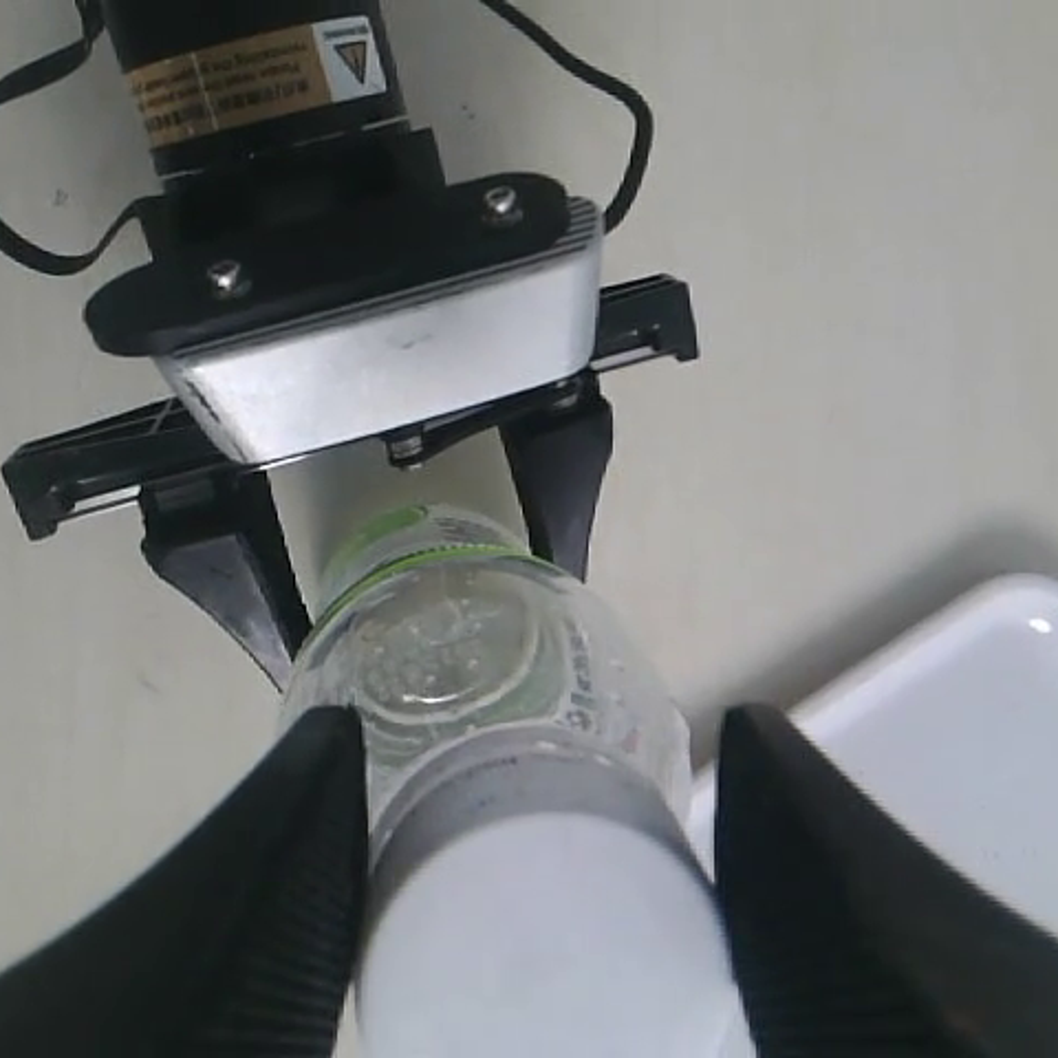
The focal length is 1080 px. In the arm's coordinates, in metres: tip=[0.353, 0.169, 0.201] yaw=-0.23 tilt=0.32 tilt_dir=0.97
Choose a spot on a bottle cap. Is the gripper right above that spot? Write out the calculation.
Bottle cap: pixel (536, 924)
Spot straight below the gripper: (546, 790)
Error right in the image ≈ -0.004 m
Error up in the image ≈ -0.004 m
Image right, in the arm's axes = (cos(yaw), sin(yaw)) = (cos(-0.23), sin(-0.23)) = (0.974, -0.228)
Image up, in the arm's axes = (-sin(yaw), cos(yaw)) = (0.228, 0.974)
Move = error right · image right + error up · image up = -0.004 · (0.974, -0.228) + (-0.004) · (0.228, 0.974) = (-0.005, -0.003) m
Target = tip + move = (0.353, 0.169) + (-0.005, -0.003) = (0.348, 0.166) m
Length of the move = √((-0.005)² + (-0.003)²) = 0.006 m
Lined up (within 0.02 m)? 0.006 < 0.02, so yes
